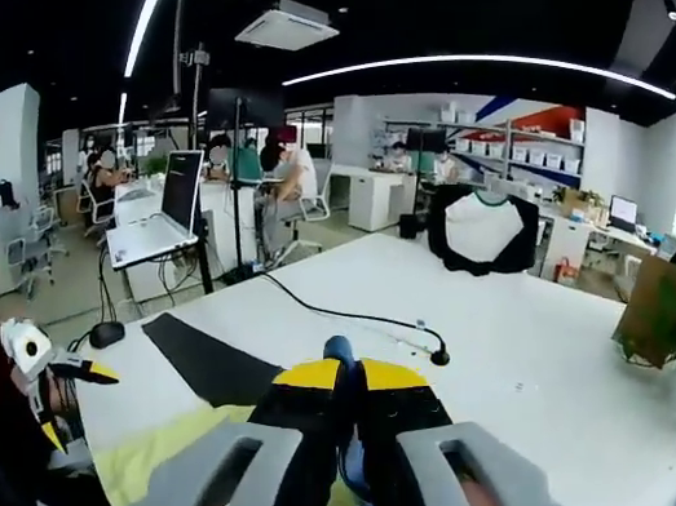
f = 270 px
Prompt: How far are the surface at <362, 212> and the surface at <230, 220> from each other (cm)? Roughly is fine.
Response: 196

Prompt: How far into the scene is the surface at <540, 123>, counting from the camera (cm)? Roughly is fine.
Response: 340

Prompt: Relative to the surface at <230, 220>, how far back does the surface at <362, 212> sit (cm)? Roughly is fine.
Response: 152

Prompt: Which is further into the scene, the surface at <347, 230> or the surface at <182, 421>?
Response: surface at <347, 230>

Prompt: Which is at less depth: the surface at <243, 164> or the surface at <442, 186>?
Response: surface at <442, 186>

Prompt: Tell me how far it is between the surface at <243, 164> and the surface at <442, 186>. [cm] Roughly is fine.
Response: 137

